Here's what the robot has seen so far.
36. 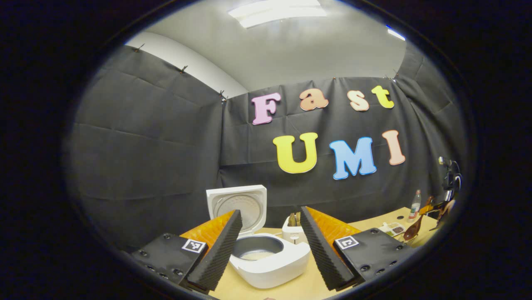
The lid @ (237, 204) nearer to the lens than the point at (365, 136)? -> Yes
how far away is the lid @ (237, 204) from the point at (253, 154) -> About 26.6 inches.
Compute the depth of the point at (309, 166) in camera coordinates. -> Around 37.2 inches.
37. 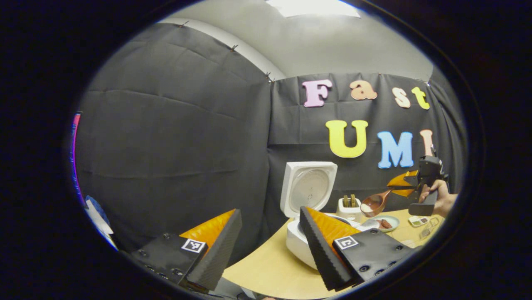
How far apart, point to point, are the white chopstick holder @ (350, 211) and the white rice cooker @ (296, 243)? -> It's about 13.2 inches.
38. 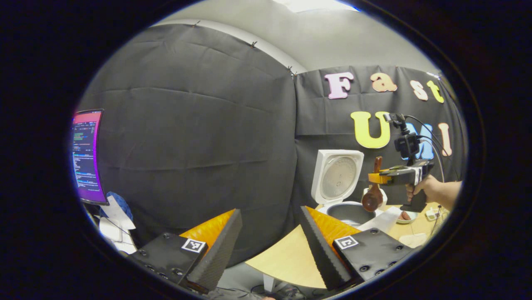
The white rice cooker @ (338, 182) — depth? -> It's about 21.2 inches away.
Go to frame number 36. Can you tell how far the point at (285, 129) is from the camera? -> The depth is 43.4 inches.
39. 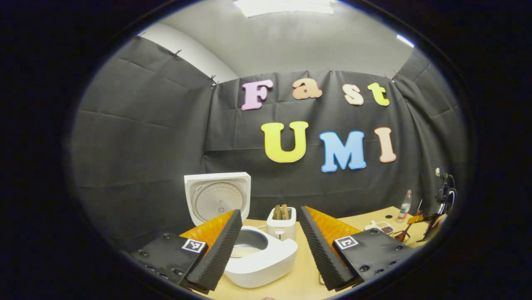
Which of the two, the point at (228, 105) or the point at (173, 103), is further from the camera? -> That would be the point at (228, 105).
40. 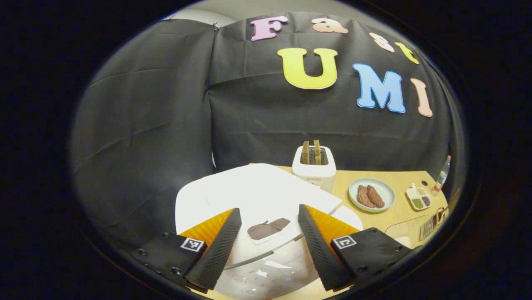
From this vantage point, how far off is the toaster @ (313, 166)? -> I'd say 15.6 inches.
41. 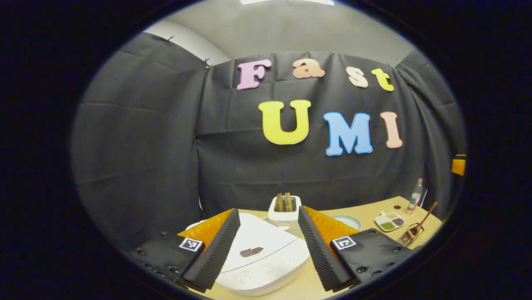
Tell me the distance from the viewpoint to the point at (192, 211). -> I'd estimate 33.0 inches.
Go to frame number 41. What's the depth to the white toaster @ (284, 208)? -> That's 20.6 inches.
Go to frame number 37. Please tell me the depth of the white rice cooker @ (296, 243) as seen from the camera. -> About 15.2 inches from the camera.
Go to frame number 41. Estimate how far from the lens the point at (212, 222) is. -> That's 4.1 inches.
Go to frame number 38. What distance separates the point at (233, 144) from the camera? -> 30.7 inches.
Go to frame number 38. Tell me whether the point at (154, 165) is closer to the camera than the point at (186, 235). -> No
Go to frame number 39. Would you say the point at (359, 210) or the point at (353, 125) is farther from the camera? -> The point at (353, 125) is deeper.
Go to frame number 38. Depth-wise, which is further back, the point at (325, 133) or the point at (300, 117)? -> the point at (300, 117)
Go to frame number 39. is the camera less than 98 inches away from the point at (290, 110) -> Yes
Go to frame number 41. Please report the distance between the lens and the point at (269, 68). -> About 35.6 inches from the camera.
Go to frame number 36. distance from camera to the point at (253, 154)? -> I'd estimate 45.1 inches.
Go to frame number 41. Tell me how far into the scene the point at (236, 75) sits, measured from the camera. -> That's 38.1 inches.
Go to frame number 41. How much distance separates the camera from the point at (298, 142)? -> Around 32.3 inches.
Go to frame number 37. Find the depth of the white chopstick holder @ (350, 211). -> 20.1 inches, roughly.
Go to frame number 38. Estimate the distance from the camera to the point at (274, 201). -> It's roughly 40.9 inches from the lens.
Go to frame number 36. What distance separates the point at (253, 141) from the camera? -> 46.5 inches from the camera.
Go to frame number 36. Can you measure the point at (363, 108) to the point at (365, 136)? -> It's about 12.0 inches.
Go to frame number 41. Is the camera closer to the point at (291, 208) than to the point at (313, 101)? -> Yes
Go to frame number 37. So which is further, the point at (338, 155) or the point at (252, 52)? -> The more distant is the point at (252, 52).
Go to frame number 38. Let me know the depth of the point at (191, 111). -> Somewhere near 22.3 inches.
